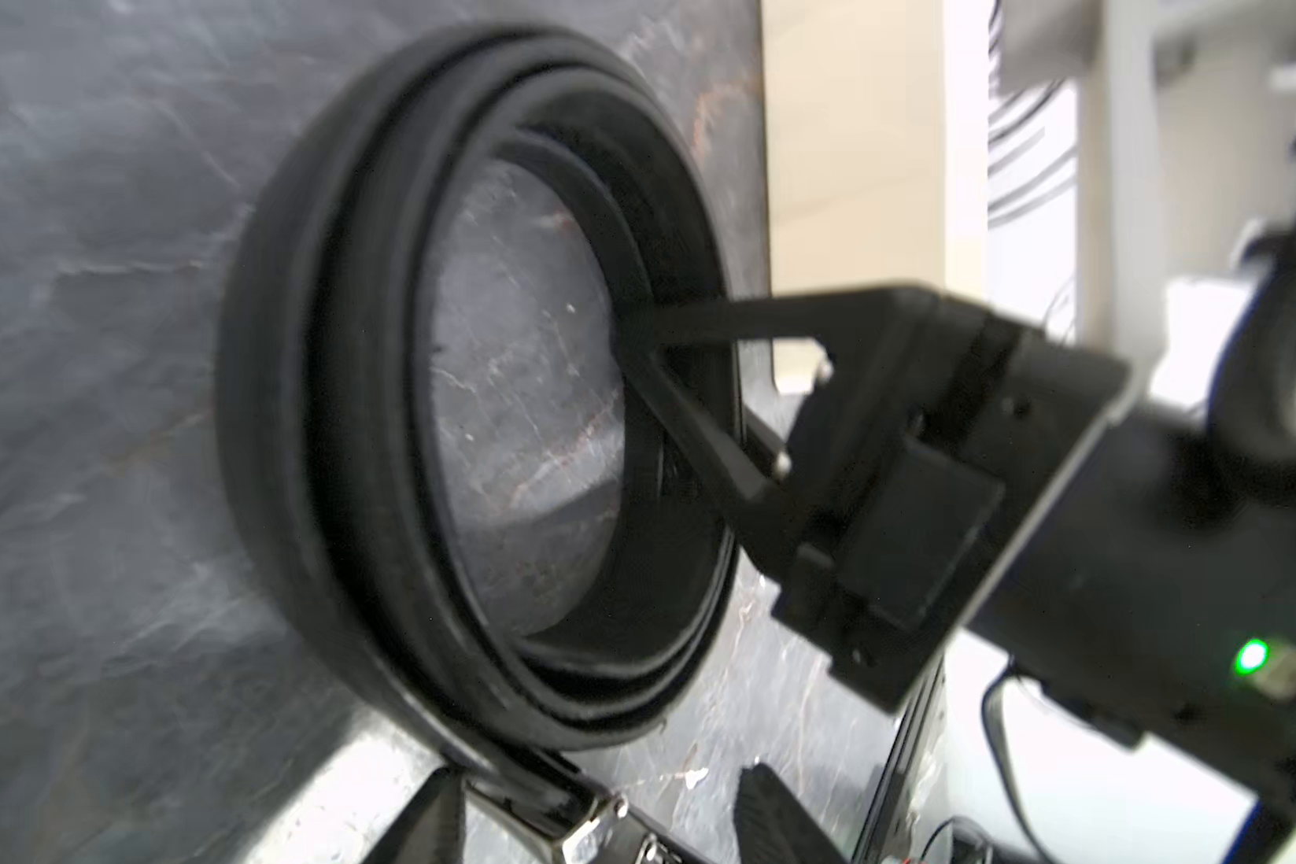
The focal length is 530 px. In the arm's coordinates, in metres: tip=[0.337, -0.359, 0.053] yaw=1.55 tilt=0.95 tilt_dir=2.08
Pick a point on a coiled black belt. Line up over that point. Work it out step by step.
Coiled black belt: pixel (527, 96)
Spot straight below the gripper: (456, 704)
Offset right in the image ≈ -0.006 m (as if seen from straight overhead; perspective puts the point's pixel right of the landing spot)
Offset up in the image ≈ 0.113 m
Image right, in the arm's axes = (cos(yaw), sin(yaw)) = (cos(1.55), sin(1.55)) = (0.021, 1.000)
Image up, in the arm's axes = (-sin(yaw), cos(yaw)) = (-1.000, 0.021)
Move = offset right × image right + offset up × image up = -0.006 × (0.021, 1.000) + 0.113 × (-1.000, 0.021) = (-0.113, -0.004) m
Target = tip + move = (0.337, -0.359) + (-0.113, -0.004) = (0.224, -0.363) m
Length of the move = √((-0.113)² + (-0.004)²) = 0.113 m
Lined up already (within 0.02 m)? 0.113 ≥ 0.02, so no
